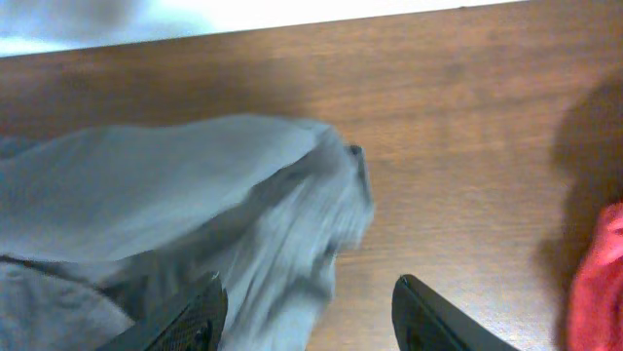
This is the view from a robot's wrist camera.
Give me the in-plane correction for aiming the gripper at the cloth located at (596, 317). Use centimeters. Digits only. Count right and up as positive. [23.3, -14.0]
